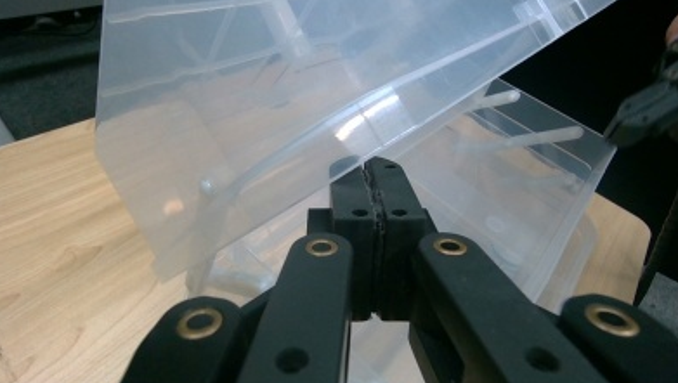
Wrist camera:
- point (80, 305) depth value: 29.8 cm
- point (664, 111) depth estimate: 21.9 cm
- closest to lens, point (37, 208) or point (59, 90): point (37, 208)
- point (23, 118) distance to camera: 128.6 cm
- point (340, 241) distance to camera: 7.9 cm
